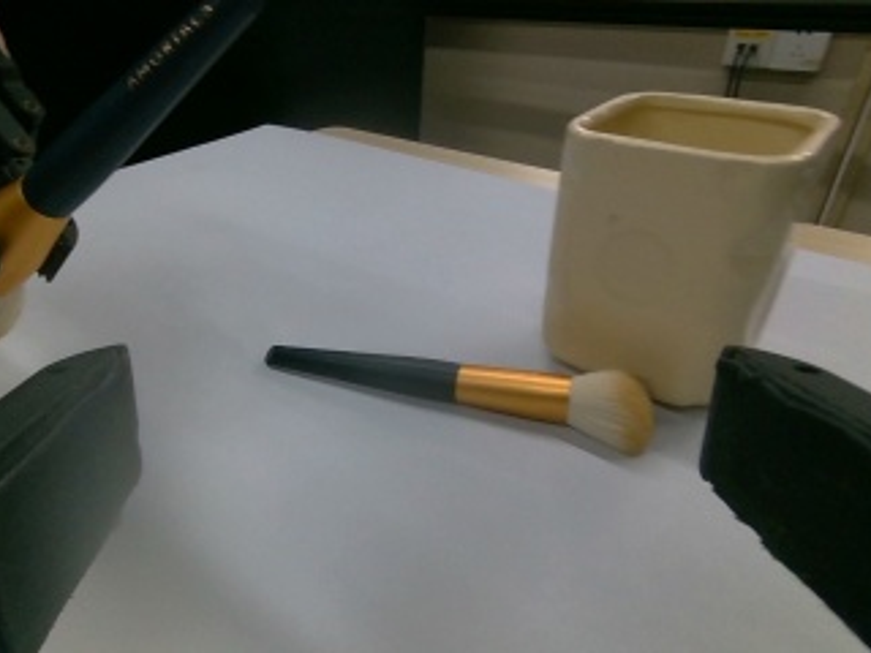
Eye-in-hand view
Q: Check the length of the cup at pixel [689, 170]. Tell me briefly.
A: That's around 133 mm.
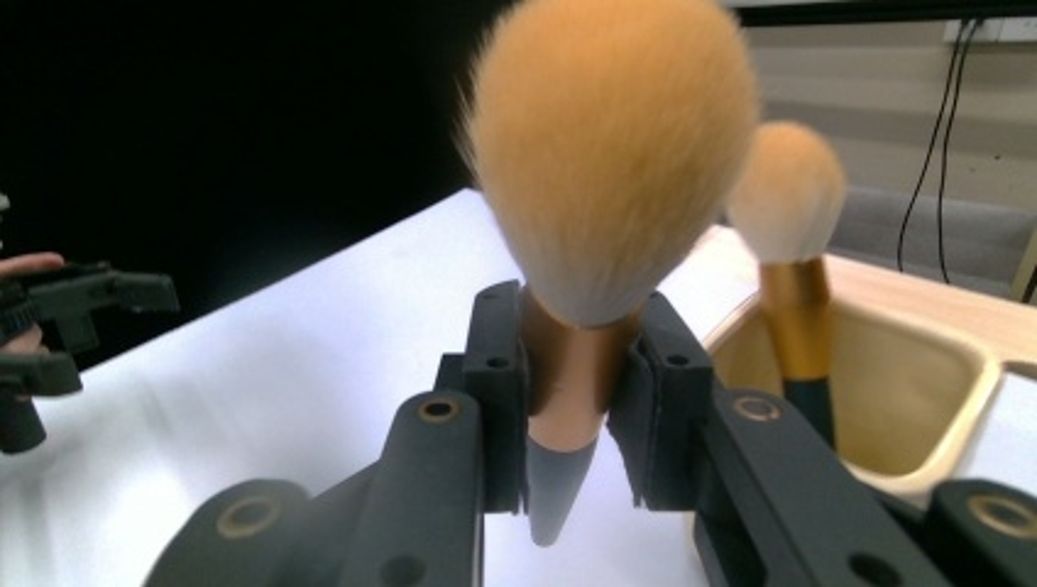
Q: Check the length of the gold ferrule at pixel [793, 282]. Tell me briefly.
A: That's around 44 mm.
